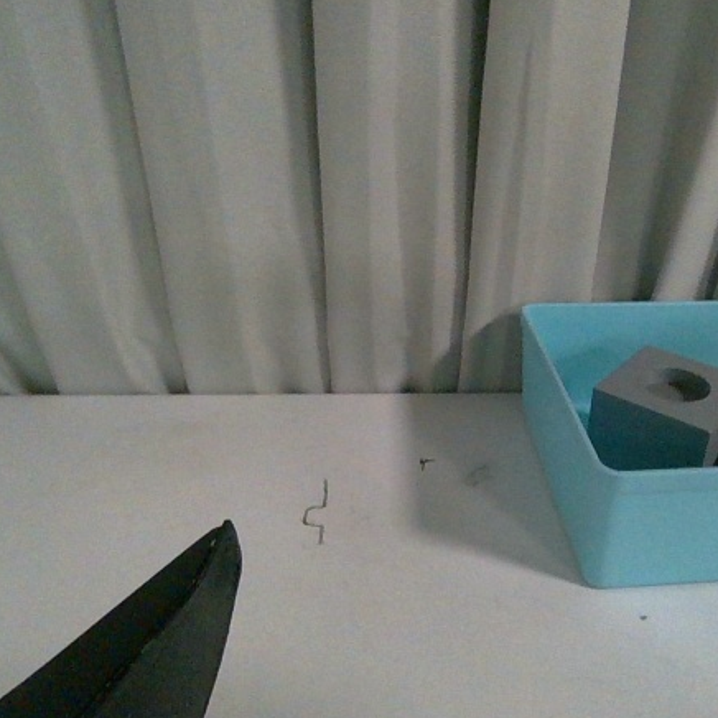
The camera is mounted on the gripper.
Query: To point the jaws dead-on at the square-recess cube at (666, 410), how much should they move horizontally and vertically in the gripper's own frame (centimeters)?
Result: 15.2 cm right and 16.5 cm down
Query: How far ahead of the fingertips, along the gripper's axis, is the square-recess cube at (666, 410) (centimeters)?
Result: 30.7 cm
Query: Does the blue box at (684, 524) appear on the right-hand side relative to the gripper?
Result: Yes
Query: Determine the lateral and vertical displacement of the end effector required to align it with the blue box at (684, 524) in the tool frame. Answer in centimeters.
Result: 14.3 cm right and 19.5 cm down
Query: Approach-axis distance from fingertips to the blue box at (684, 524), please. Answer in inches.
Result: 8.9 in
